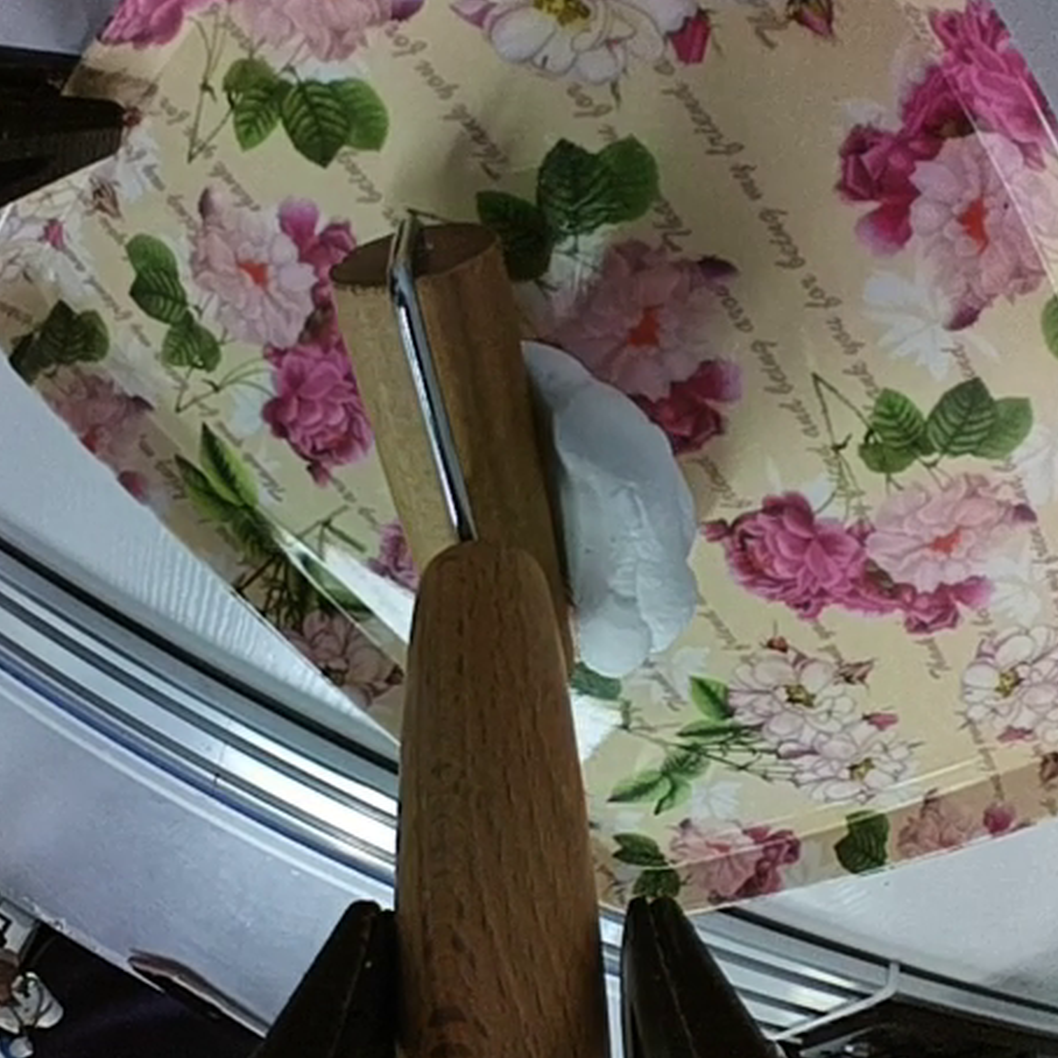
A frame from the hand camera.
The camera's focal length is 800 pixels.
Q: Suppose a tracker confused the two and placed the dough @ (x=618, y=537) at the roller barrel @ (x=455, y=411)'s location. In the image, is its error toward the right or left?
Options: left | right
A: left
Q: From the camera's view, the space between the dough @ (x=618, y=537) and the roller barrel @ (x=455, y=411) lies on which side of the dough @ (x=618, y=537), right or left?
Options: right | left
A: left
